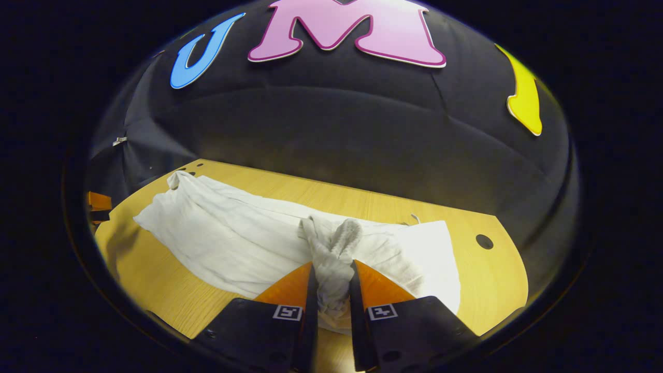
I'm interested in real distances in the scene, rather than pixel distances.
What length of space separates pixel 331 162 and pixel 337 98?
0.163 meters

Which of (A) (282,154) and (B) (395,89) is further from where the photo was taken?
(A) (282,154)

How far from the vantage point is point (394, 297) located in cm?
7.3

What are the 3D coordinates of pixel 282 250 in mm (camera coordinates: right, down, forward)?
(-69, 94, 208)

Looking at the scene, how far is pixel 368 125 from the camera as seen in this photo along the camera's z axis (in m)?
0.289

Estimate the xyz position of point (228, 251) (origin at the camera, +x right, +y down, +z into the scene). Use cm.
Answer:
(-15.1, 10.1, 19.2)

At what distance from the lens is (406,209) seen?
34.1cm

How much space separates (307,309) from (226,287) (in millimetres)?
158

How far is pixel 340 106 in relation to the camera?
0.906ft

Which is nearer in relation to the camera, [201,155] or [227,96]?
[227,96]

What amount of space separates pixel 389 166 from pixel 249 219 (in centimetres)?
30.1

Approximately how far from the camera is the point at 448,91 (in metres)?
0.194

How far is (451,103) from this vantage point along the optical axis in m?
0.208

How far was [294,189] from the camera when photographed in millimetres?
374

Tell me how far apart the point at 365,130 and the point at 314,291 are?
30.4cm

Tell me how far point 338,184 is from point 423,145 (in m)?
0.225

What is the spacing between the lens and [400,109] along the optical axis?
25.1 cm

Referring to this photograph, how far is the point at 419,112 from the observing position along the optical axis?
0.799 ft

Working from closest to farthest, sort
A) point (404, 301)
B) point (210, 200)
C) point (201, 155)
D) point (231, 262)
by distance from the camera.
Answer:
point (404, 301) → point (231, 262) → point (210, 200) → point (201, 155)

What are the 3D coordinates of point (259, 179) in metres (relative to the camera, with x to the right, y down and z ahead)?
(-0.189, -0.033, 0.399)

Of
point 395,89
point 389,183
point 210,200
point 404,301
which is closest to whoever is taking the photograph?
point 404,301

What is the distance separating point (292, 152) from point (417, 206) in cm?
32.8

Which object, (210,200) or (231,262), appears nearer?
(231,262)
